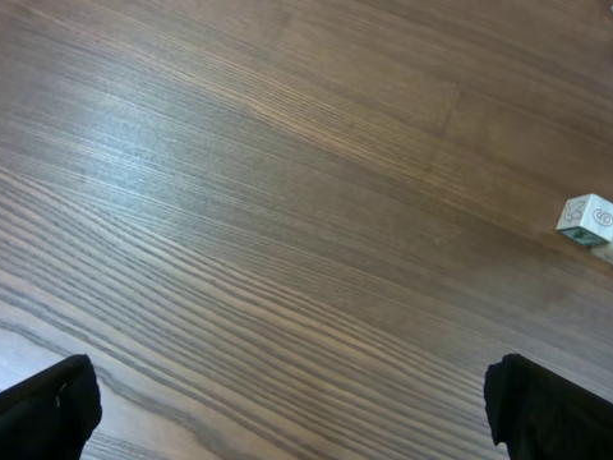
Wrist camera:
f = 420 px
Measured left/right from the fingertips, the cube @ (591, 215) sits 23.4 centimeters right.
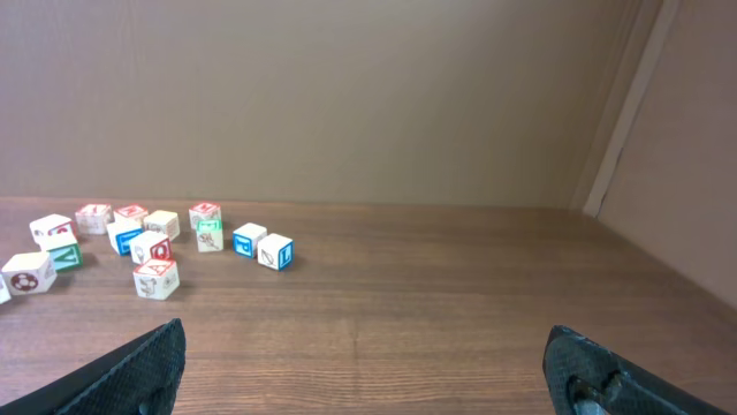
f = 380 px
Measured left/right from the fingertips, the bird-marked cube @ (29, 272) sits 33.4 centimeters left.
